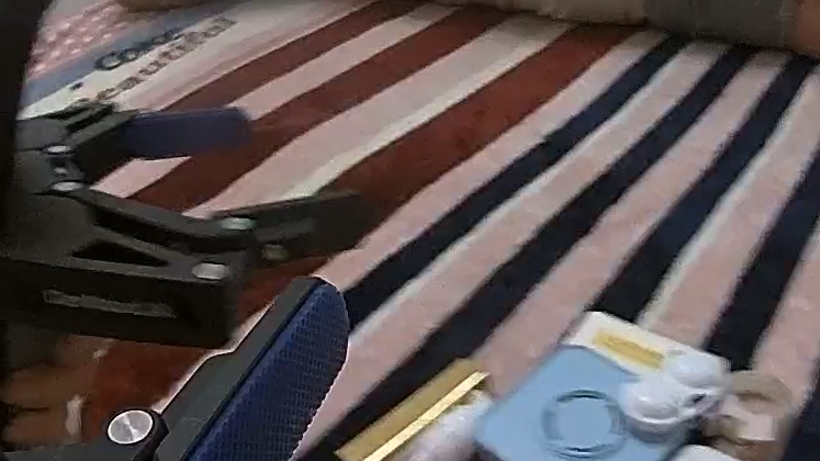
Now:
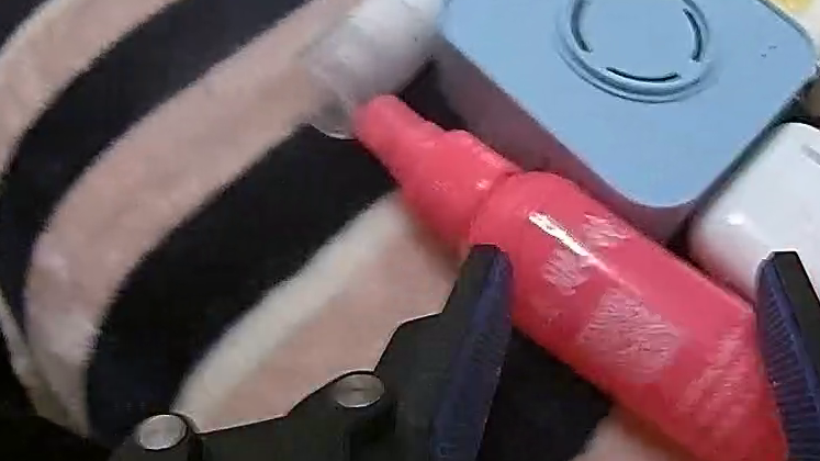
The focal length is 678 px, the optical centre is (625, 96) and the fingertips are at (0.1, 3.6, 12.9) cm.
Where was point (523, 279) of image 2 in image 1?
out of view
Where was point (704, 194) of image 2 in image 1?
out of view
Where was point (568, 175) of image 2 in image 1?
out of view
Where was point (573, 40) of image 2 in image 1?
[547, 437]
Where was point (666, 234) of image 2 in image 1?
out of view
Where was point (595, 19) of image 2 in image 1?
[558, 421]
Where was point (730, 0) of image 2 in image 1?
[636, 391]
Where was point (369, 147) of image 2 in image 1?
out of view
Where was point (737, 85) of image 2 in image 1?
[643, 439]
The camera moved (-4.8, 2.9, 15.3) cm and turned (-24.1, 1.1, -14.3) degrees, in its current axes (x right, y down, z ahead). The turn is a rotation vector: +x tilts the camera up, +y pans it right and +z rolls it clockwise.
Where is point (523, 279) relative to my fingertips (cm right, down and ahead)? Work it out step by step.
In image 1: out of view, so can't triangulate
Depth by eye ≈ 12.8 cm
Right of the camera ≈ -2.0 cm
Down from the camera ≈ 3.6 cm
Offset = (right, down, depth) - fingertips = (-2.0, 3.6, 12.8) - (0.1, 3.6, 12.9) = (-2.1, 0.0, -0.1) cm
Between the fingers? maybe
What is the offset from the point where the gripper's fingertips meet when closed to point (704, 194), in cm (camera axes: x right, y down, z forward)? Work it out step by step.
In image 1: out of view, so can't triangulate
Depth by eye ≈ 14.8 cm
Right of the camera = (x - centre x) * depth / focal length = (704 - 625) * 14.8 / 678 = 1.7 cm
Down from the camera = (y - centre y) * depth / focal length = (194 - 96) * 14.8 / 678 = 2.1 cm
Offset = (right, down, depth) - fingertips = (1.7, 2.1, 14.8) - (0.1, 3.6, 12.9) = (1.6, -1.5, 1.9) cm
Between the fingers? no
